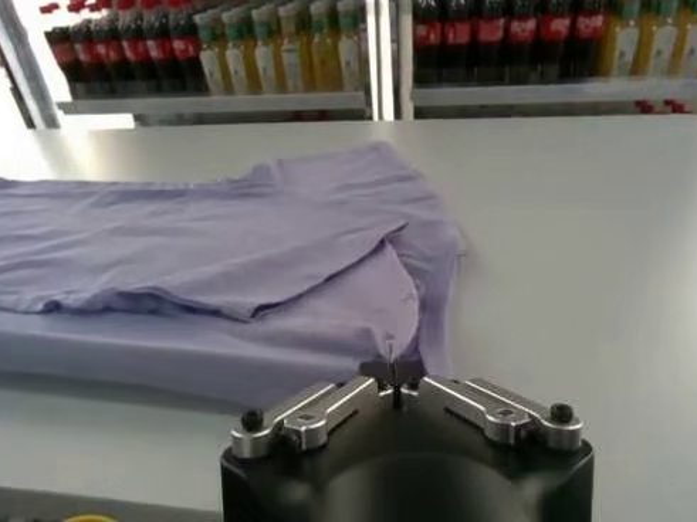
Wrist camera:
**how far pixel x=646, y=27 from pixel x=484, y=341
Measure in inches. Roughly is fine.**
40

**Depth estimate for pixel x=105, y=160, please. Measure in inches. Roughly is fine.**
25

**What's the camera's distance to pixel x=119, y=220? Measure in inches. Roughly is fine.**
18

**Distance, pixel x=33, y=467 to pixel x=47, y=51? Measure in inches. Roughly is fine.**
86

**Which is further off, pixel x=646, y=27 or pixel x=47, y=51?**
pixel x=47, y=51

**Taking depth into account, what's the distance between pixel x=586, y=227 and pixel x=119, y=220? Measure in inches. Roughly is fine.**
16

**closest to cam between pixel x=586, y=227 and pixel x=33, y=467?**
pixel x=33, y=467

